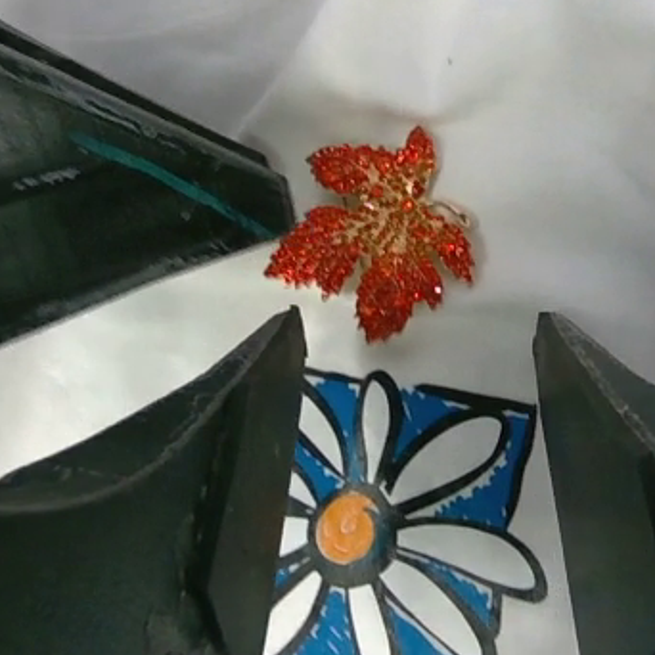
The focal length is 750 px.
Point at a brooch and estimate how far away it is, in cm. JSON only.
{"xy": [387, 226], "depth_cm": 16.5}
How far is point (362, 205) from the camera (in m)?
0.167
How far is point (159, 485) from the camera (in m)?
0.072
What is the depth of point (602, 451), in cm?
9.8
